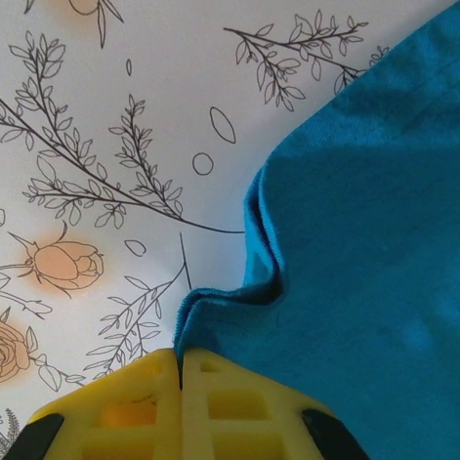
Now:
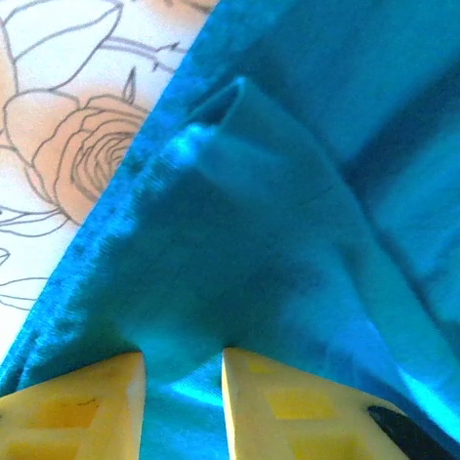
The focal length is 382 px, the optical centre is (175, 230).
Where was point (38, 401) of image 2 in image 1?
on the gripper
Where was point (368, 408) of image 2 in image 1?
on the gripper
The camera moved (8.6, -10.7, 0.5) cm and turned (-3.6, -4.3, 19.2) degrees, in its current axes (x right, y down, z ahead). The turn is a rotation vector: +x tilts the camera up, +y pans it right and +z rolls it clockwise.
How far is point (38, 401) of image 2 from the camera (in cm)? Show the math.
In image 1: it moves with the camera, so can't triangulate
Depth ≈ 6.9 cm
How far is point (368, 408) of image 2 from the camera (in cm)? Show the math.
In image 1: it moves with the camera, so can't triangulate
Depth ≈ 6.2 cm
